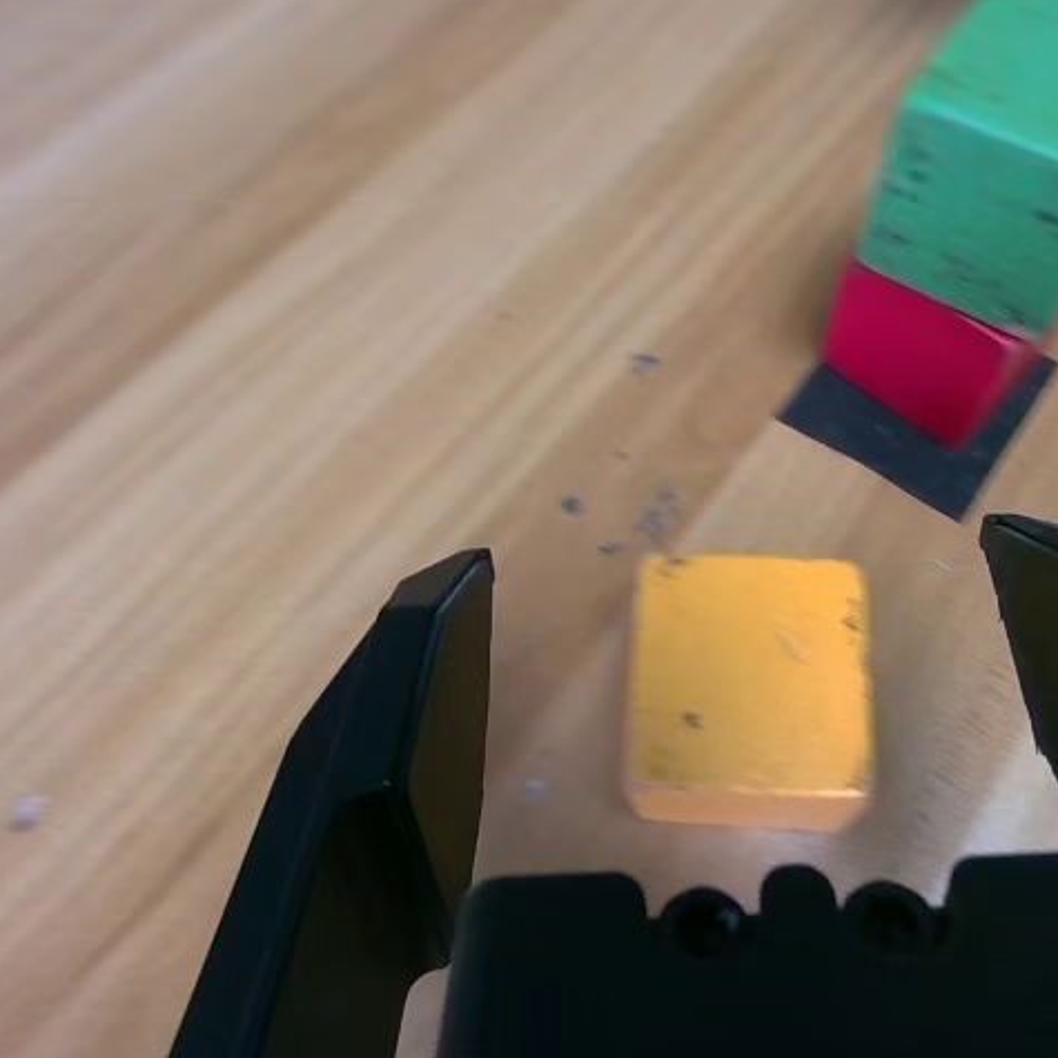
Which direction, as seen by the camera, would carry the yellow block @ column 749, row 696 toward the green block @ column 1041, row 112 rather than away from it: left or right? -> right
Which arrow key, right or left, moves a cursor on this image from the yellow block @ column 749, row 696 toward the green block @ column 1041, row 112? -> right
